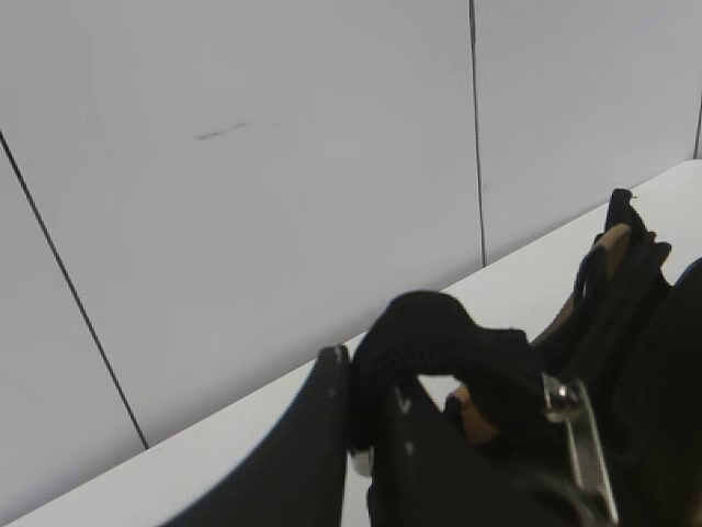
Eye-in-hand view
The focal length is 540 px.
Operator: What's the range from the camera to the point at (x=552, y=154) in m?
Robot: 0.739
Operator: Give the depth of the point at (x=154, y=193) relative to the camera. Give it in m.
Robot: 0.475
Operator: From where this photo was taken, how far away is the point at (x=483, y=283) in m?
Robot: 0.697
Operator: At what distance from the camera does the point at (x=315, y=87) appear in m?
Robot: 0.522
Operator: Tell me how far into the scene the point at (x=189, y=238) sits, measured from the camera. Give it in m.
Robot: 0.506
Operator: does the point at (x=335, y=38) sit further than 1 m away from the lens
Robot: No
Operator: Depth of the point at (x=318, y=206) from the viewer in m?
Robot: 0.572
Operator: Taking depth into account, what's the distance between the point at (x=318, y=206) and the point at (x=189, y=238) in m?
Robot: 0.139
